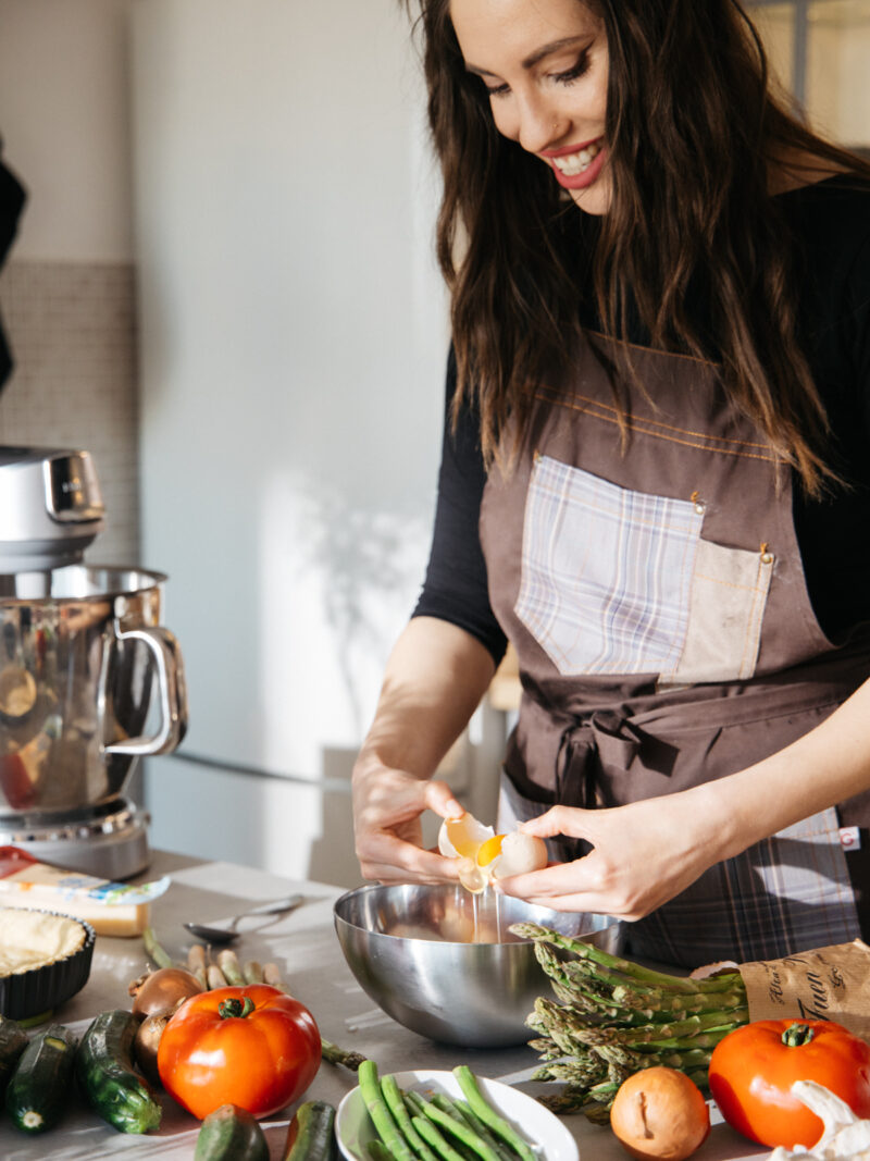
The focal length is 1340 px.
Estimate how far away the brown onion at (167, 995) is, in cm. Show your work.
Opposite edges: (133, 1013), (191, 973)
Actual span across the view ≈ 5.1 cm
Span in the image = √((191 − 133)² + (1013 − 973)²) = 70 px
Distance = focal length × actual span / span in the image = 1340 × 5.1 / 70 = 97.6 cm
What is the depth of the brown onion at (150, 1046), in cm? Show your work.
Opposite edges: (163, 1011), (150, 1084)
Actual span across the view ≈ 5.0 cm
Span in the image = √((163 − 150)² + (1084 − 1011)²) = 74 px
Distance = focal length × actual span / span in the image = 1340 × 5.0 / 74 = 90.5 cm
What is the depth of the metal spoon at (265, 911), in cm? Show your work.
Opposite edges: (186, 930), (305, 899)
Actual span across the view ≈ 11.2 cm
Span in the image = √((305 − 186)² + (930 − 899)²) = 123 px
Distance = focal length × actual span / span in the image = 1340 × 11.2 / 123 = 122.0 cm
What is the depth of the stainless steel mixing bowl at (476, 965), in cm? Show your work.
Opposite edges: (340, 896), (618, 950)
Actual span across the view ≈ 19.8 cm
Span in the image = √((618 − 340)² + (950 − 896)²) = 283 px
Distance = focal length × actual span / span in the image = 1340 × 19.8 / 283 = 93.8 cm
